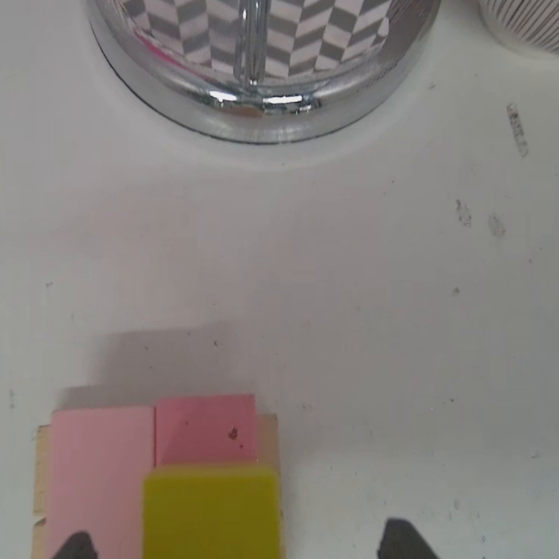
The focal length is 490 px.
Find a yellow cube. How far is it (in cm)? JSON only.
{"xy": [209, 505], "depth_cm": 10.8}
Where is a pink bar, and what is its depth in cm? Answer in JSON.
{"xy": [100, 440], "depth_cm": 14.0}
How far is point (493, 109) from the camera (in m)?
0.200
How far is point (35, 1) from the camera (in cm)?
21.2
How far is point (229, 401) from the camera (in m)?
0.143
